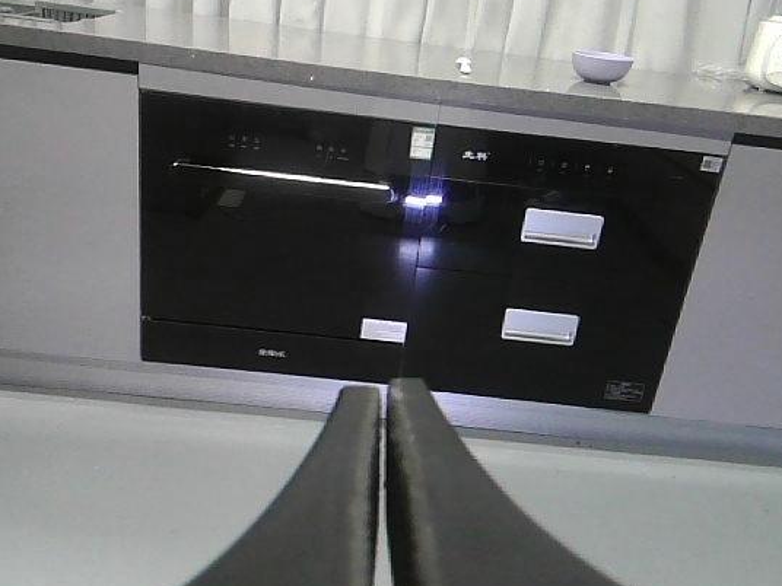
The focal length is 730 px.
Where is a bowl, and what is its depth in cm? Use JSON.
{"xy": [597, 67], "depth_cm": 162.2}
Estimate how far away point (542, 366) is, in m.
1.665
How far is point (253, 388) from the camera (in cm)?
173.2
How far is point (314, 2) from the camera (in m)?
1.947
